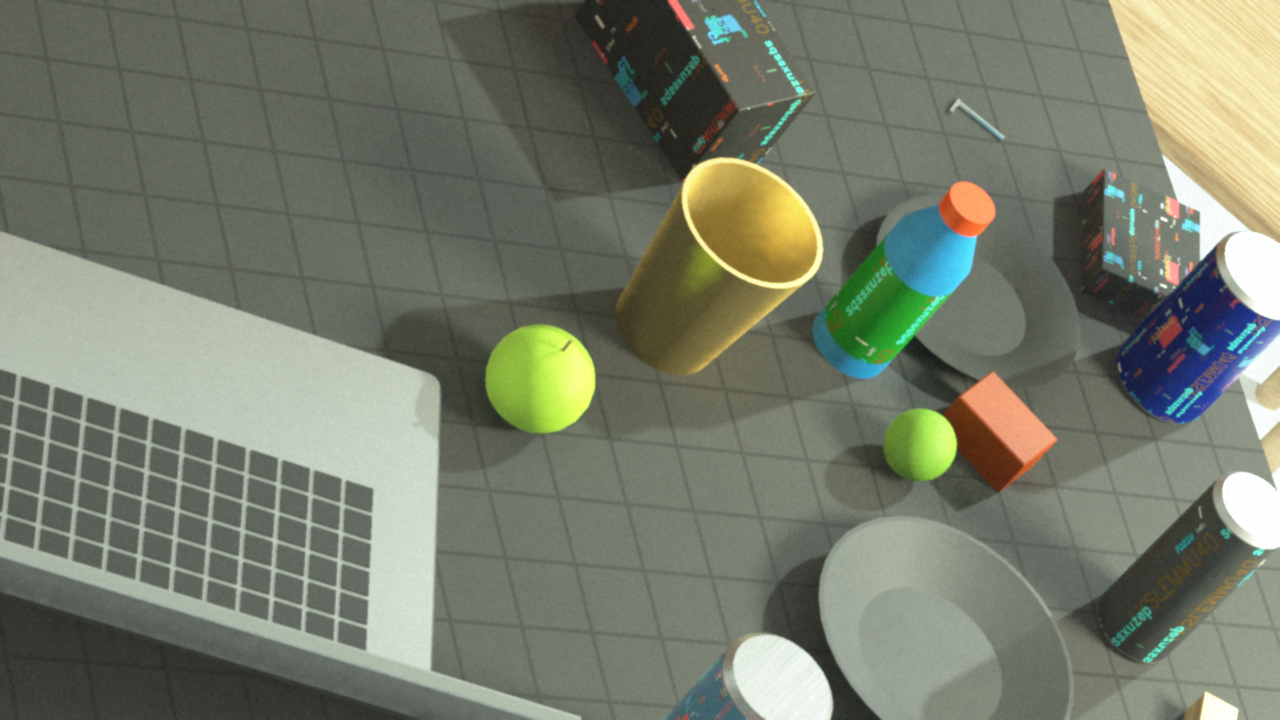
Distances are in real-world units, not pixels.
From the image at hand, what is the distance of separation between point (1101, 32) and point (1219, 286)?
0.329m

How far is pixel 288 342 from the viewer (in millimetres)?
2701

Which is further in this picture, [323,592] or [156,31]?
[156,31]

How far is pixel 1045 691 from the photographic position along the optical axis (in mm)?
2822

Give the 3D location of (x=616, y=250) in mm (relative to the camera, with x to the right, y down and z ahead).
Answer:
(-14, -65, 2888)

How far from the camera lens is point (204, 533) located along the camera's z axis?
8.497 ft

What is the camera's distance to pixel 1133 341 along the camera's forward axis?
3.028m

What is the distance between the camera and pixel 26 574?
2356 millimetres

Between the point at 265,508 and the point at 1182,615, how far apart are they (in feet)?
1.881

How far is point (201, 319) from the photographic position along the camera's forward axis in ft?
8.791

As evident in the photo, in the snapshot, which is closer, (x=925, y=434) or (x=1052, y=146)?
(x=925, y=434)

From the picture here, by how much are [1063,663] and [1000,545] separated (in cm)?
9.8

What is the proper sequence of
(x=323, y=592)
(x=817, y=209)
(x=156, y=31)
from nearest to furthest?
1. (x=323, y=592)
2. (x=156, y=31)
3. (x=817, y=209)

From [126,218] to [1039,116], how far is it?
0.701m

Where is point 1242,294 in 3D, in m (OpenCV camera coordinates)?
(0.363, -0.039, 2.949)

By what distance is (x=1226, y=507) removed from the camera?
2808 millimetres

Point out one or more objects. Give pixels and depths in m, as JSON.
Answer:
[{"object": "laptop", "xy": [223, 486], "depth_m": 2.615}, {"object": "bottle", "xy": [902, 282], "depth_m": 2.862}]

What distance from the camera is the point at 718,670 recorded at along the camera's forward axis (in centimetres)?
257.1
